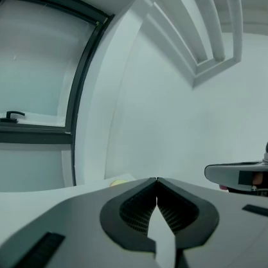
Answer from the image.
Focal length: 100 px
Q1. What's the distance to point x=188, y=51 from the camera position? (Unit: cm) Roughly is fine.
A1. Its depth is about 68 cm.

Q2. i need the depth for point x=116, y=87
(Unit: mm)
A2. Estimated at 410 mm.

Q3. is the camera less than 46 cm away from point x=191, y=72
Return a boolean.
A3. False

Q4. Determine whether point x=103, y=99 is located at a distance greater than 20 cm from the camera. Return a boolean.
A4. True

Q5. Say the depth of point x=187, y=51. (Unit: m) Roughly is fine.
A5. 0.67 m.

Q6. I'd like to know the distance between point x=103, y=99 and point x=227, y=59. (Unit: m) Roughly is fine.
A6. approx 1.27 m

